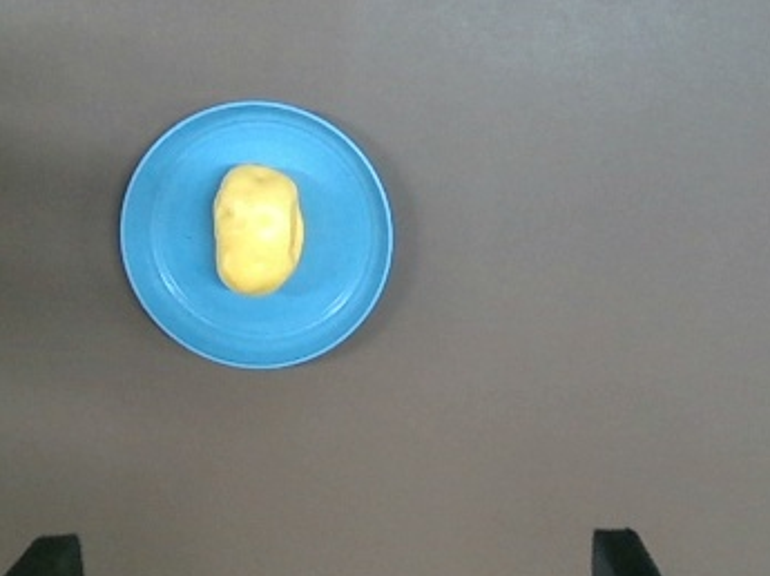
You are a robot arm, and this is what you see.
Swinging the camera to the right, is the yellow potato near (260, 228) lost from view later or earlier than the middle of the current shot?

earlier

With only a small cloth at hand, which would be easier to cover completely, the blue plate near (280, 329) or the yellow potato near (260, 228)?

the yellow potato

